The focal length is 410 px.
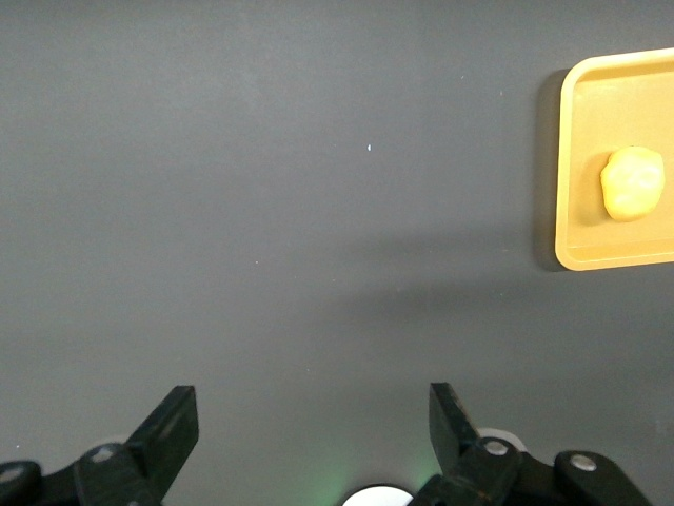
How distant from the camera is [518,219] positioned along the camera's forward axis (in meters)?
0.559

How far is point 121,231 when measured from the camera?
0.565 metres

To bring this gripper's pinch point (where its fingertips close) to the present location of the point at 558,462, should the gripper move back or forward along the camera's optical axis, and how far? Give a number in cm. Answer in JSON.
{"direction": "back", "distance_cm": 6.4}

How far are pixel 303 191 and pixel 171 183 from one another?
17.9 cm

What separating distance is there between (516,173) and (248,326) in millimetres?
434

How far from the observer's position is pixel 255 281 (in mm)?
586

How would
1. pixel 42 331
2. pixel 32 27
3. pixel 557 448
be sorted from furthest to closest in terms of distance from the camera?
pixel 557 448 → pixel 42 331 → pixel 32 27

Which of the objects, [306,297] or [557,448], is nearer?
[306,297]

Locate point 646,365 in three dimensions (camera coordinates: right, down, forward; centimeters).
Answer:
(46.9, 16.5, 62.1)

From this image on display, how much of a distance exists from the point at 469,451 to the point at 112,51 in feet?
1.936

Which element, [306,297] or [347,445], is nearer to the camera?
[306,297]

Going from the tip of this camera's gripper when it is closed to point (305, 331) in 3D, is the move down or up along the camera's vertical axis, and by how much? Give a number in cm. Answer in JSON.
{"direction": "down", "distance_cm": 4.8}

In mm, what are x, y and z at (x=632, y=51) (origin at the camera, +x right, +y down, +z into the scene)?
(359, -254, 498)

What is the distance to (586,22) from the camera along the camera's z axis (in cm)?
48.9

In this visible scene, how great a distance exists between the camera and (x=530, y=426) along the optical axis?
25.68 inches

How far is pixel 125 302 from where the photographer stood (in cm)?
59.6

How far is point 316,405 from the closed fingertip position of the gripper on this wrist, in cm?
51.1

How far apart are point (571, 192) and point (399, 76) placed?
276 mm

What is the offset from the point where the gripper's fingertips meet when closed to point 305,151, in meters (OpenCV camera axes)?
(-0.035, -0.201, 0.370)

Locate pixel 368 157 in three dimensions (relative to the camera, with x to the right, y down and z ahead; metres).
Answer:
(0.037, -0.131, 0.536)

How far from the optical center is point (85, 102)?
51.8 centimetres

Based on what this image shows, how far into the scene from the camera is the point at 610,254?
55.4cm

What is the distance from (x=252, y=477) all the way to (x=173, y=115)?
58.1 centimetres

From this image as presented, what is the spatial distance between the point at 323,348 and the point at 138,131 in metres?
0.394

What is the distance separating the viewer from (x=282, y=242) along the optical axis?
0.570 m

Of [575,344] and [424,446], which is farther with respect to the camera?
[424,446]

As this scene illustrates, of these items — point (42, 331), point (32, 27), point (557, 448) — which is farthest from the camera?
point (557, 448)
